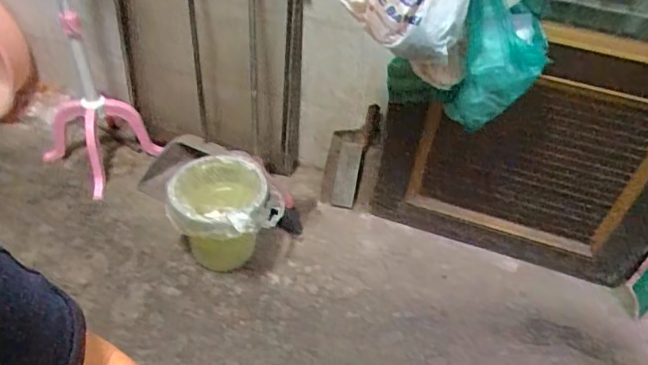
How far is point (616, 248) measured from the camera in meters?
1.560

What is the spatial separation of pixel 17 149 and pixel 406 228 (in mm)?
1423

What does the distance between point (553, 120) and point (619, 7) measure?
0.277m

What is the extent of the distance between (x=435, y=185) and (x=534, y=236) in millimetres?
350

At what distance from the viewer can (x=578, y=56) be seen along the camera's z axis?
1.091 metres

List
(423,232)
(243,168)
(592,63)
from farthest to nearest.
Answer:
(423,232) > (243,168) > (592,63)

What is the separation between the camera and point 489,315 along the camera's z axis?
1546 millimetres

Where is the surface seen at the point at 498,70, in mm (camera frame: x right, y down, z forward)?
(381, -245, 1139)

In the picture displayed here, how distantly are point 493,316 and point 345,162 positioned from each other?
64.8 centimetres

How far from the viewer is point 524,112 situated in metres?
1.255

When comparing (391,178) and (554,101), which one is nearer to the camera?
(554,101)

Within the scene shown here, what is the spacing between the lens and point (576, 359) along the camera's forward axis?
146.7 centimetres

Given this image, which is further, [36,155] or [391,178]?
[36,155]

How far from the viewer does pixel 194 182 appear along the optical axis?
1576mm

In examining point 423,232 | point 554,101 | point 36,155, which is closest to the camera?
point 554,101

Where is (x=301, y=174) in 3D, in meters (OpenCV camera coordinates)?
(-0.077, -0.026, 1.765)

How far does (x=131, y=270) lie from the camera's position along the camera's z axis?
5.046 feet

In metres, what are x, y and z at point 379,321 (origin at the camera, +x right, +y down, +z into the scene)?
(0.157, 0.396, 1.480)

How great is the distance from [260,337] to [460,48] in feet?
2.967

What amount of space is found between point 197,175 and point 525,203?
0.979m

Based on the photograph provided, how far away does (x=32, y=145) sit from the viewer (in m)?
1.929

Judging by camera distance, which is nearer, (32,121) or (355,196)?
(355,196)

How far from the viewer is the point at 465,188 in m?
1.554
